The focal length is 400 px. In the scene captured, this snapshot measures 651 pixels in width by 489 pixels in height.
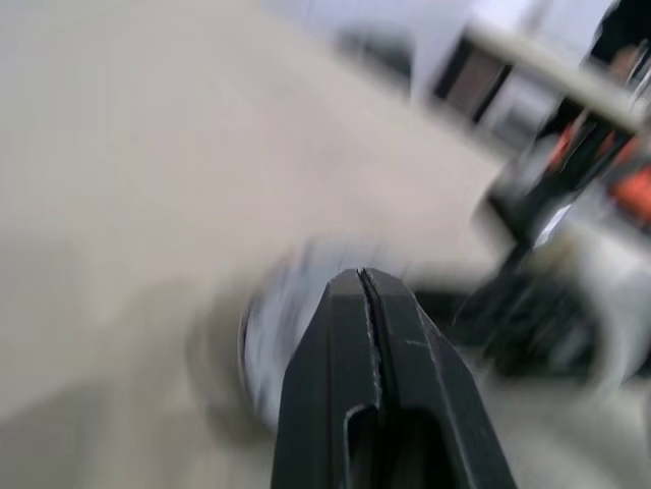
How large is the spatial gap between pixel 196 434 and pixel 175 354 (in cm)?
3.6

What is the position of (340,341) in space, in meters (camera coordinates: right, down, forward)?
(0.003, 0.016, 0.066)

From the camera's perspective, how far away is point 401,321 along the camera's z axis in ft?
0.228

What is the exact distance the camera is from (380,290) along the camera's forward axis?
8.0cm

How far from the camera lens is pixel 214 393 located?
0.547 ft

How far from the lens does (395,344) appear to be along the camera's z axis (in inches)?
2.55

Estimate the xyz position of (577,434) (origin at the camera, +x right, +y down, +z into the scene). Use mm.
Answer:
(147, 109, 224)

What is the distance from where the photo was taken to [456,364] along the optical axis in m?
0.066

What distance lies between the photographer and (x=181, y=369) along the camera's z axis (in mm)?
169

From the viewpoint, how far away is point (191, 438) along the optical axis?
0.501 ft

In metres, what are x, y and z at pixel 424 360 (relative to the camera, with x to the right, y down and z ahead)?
(0.016, 0.018, 0.063)

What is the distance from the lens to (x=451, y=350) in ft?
0.223

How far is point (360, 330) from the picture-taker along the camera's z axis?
0.068 meters
